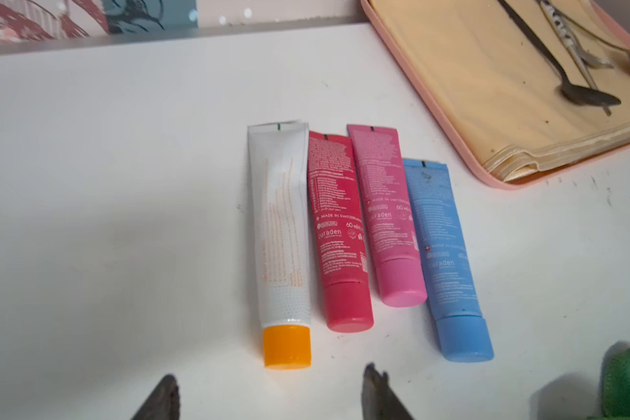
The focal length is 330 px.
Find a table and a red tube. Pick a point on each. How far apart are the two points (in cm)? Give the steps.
Table: pixel (6, 217), depth ≈ 20.9 cm
Red tube: pixel (340, 238), depth ≈ 21.8 cm
Difference in the image plane ≈ 21.8 cm
Depth difference = 21.8 - 20.9 = 0.9 cm
Straight-line distance = √(difference in the image plane² + depth difference²) = √(21.8² + 0.9²) = 21.8 cm
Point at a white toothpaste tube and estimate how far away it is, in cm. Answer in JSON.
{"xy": [281, 228], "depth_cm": 21.5}
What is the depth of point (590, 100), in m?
0.353
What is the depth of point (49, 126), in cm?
24.2
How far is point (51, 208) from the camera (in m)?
0.217
